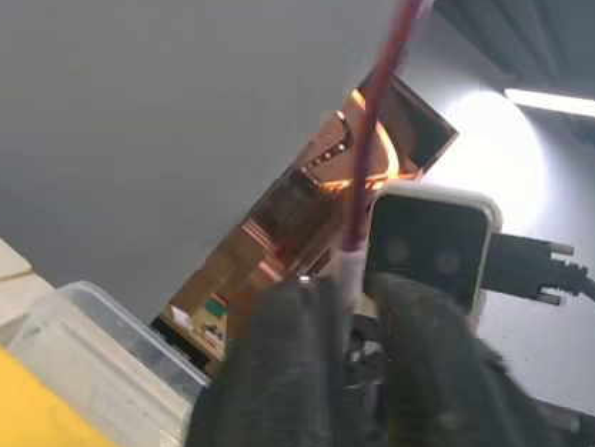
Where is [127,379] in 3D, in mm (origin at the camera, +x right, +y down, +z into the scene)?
(-159, 145, 519)

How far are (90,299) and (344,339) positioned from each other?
1.613 ft

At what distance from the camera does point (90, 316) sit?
52.8cm

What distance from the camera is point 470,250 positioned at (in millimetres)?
190

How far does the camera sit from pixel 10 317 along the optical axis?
47.8cm

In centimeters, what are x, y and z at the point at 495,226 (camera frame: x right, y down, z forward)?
(6.5, 0.1, 18.6)

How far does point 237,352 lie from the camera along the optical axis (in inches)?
2.88

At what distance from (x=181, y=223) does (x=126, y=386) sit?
29.0cm

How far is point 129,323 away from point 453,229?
0.410m

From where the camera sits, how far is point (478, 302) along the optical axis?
0.195m

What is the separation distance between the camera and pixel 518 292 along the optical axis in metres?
0.188

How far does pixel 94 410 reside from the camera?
442 millimetres

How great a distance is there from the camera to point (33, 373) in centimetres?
42.2

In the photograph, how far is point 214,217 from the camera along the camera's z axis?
2.511ft

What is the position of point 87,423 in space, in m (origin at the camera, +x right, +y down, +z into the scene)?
(-0.159, 0.151, 0.418)
